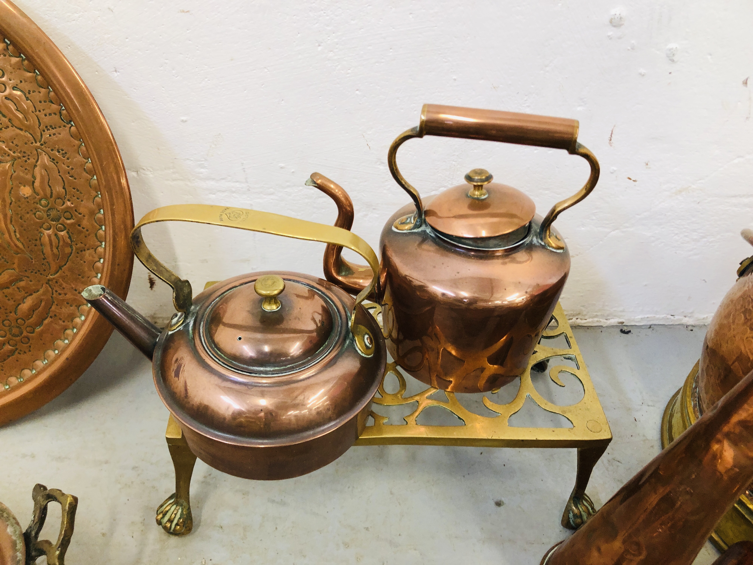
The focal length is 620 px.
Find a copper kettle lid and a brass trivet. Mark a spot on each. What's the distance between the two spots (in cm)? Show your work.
Copper kettle lid: pixel (270, 325), depth ≈ 47.2 cm
Brass trivet: pixel (465, 433), depth ≈ 54.6 cm
Difference in the image plane ≈ 18.8 cm
Depth difference = 54.6 - 47.2 = 7.4 cm
Total distance = sqrt(difference in the image plane^2 + depth difference^2) = sqrt(18.8^2 + 7.4^2) = 20.2 cm
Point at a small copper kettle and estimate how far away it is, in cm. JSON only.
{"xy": [259, 354], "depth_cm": 46.4}
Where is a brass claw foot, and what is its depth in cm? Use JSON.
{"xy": [181, 496], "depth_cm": 58.2}
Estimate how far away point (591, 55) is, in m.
0.579
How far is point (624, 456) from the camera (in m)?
0.675
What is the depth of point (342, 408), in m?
0.474
